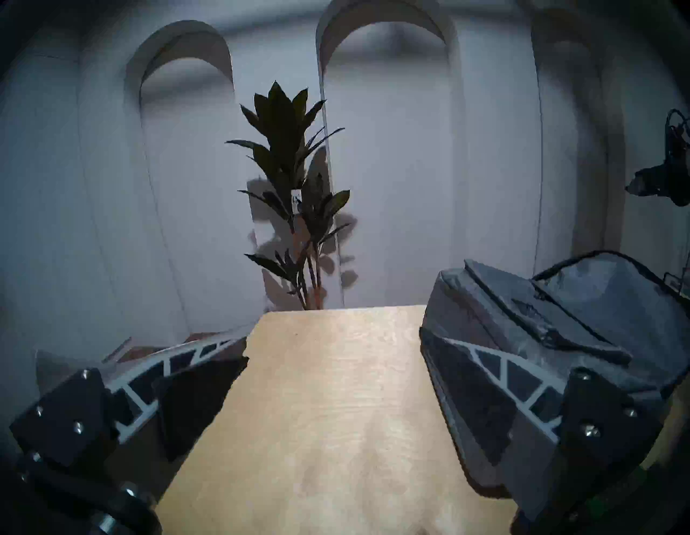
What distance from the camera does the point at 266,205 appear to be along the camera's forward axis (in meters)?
1.568

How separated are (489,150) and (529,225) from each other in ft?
1.786

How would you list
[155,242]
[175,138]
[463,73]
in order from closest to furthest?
[463,73]
[175,138]
[155,242]

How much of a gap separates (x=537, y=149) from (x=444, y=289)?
63.05 inches

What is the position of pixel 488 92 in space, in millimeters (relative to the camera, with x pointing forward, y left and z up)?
(1309, -838, 980)

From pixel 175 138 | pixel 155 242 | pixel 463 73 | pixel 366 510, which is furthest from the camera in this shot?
pixel 155 242

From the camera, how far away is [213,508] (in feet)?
0.751

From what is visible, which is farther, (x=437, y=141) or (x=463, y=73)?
(x=437, y=141)

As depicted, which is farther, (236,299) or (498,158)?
(236,299)

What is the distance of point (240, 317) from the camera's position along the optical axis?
2.013 meters

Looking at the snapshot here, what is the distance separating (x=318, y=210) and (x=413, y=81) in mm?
996

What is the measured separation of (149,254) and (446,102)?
7.213 ft

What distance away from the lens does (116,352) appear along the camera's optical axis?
5.669 feet

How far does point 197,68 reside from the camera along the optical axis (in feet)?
4.822

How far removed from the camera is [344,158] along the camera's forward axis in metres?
1.643

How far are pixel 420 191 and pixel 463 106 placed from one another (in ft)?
1.807

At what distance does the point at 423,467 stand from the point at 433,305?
231 mm

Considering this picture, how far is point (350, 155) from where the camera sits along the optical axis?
1633mm

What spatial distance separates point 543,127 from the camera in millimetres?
1507

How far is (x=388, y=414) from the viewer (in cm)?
34.4

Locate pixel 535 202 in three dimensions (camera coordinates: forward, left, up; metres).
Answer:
(1.479, -1.202, 0.395)

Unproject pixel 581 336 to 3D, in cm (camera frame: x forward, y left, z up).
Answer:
(21.3, -23.2, -6.7)

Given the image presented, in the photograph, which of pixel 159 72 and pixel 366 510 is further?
pixel 159 72
